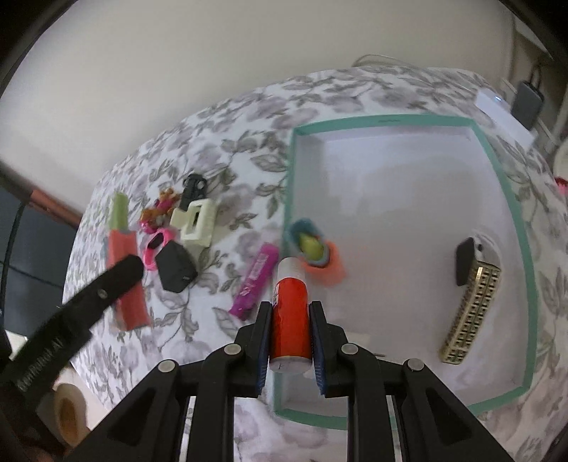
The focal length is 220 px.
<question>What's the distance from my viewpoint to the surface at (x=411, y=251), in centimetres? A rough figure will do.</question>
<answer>17 centimetres.</answer>
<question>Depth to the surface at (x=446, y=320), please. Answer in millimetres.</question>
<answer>140 millimetres.</answer>
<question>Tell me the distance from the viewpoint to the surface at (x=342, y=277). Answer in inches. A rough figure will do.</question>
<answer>7 inches.</answer>
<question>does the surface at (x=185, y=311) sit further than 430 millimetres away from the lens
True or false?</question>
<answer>False.</answer>
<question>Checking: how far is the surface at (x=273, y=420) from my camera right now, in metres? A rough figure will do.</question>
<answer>0.16 metres.</answer>
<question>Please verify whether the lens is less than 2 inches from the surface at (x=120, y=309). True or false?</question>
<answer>False.</answer>
